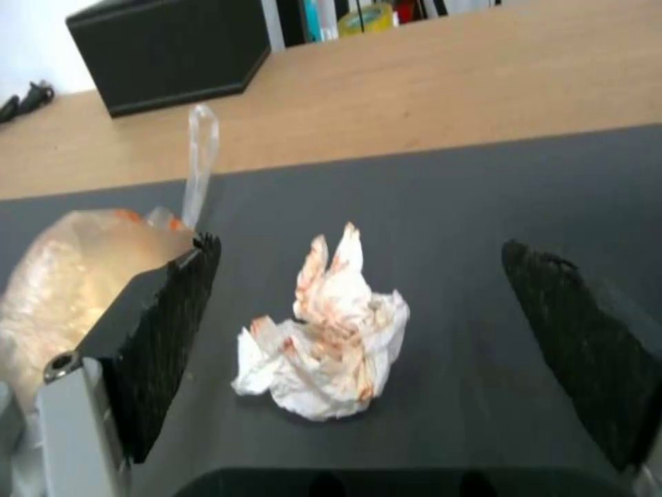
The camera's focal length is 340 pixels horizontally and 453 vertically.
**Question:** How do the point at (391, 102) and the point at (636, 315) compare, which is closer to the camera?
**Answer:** the point at (636, 315)

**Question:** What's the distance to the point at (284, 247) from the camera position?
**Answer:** 21.4 cm

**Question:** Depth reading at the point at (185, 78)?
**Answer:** 40.7 cm

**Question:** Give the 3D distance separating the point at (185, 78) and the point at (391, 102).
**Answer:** 25.8 cm

